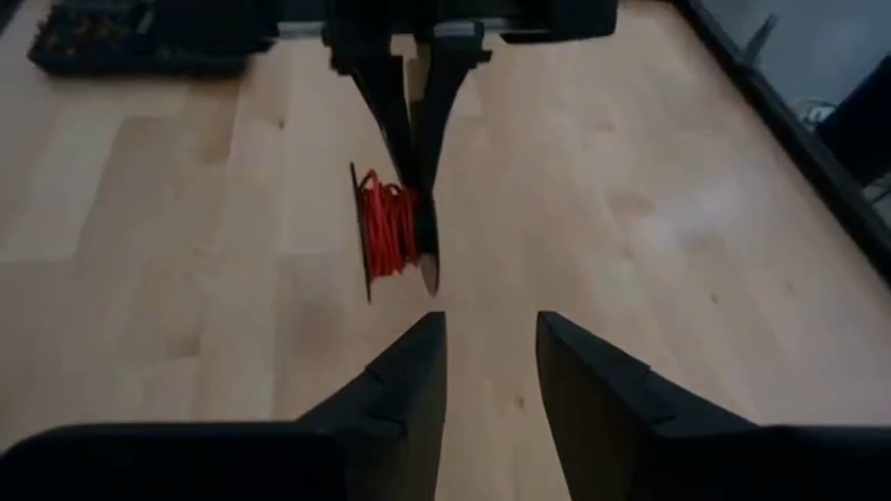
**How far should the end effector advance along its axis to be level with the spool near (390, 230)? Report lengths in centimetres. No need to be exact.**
approximately 11 centimetres

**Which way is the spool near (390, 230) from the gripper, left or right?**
left

